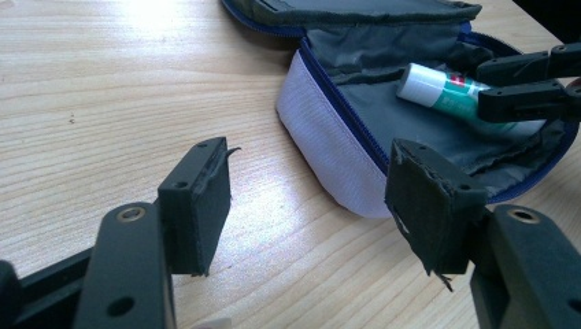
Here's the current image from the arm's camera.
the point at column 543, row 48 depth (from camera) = 40.6 centimeters.
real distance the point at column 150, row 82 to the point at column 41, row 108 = 5.2 centimeters.
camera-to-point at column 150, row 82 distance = 16.8 centimeters.
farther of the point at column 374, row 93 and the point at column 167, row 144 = The point at column 374, row 93.
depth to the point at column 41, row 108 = 14.1 centimeters.
